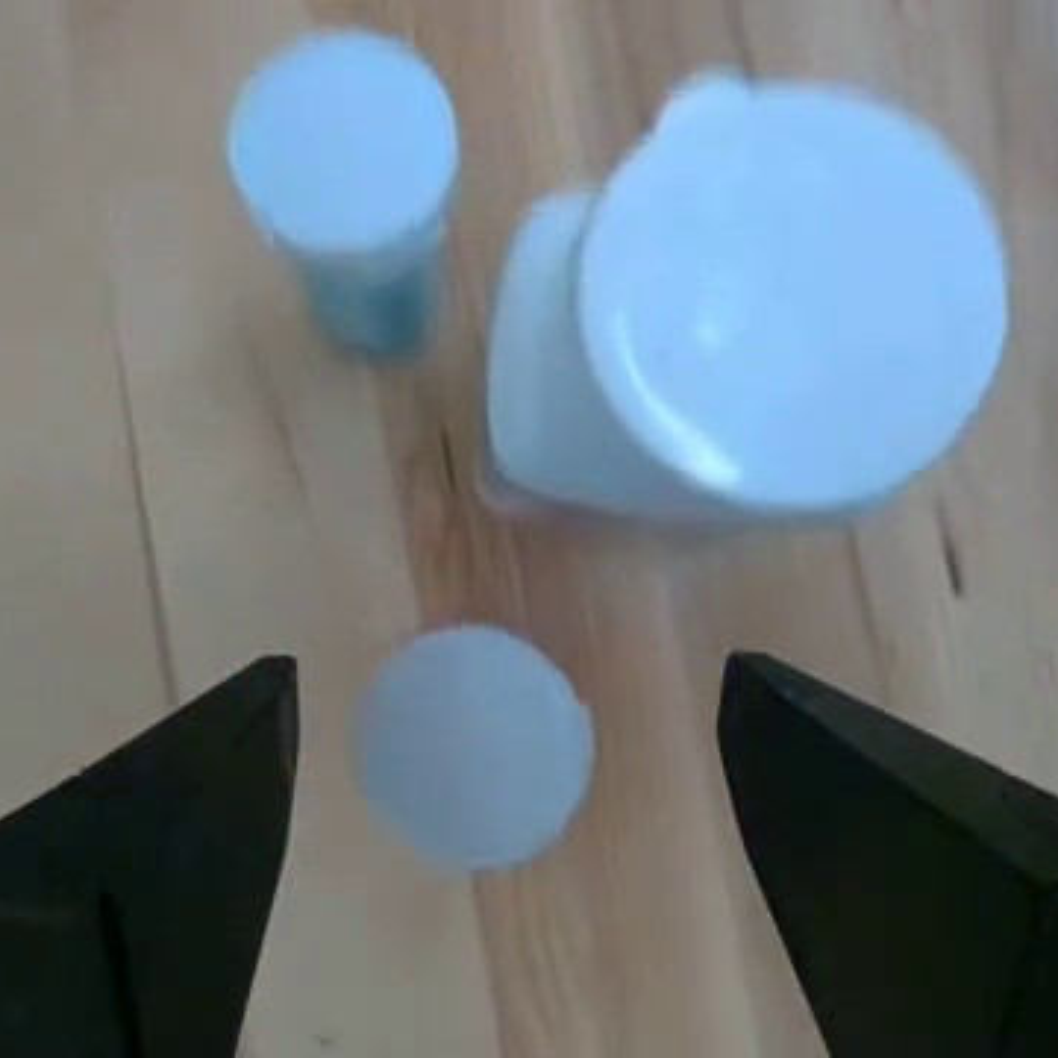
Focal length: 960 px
**Question:** From the camera's perspective, is 'to the right of the white bottle at (x=750, y=321)' a wrong description of where the white cap at (x=477, y=747) is?
**Answer:** yes

**Question:** Viewing this photo on a small screen that starts at the top and scrolls down, which of the white cap at (x=477, y=747) or the white bottle at (x=750, y=321) comes into view last?
**Answer:** the white cap

**Question:** To put a marker next to the white bottle at (x=750, y=321) on the side nearest the white cap at (x=477, y=747), should it go on the right or left of the white bottle at (x=750, y=321) in the photo?
**Answer:** left

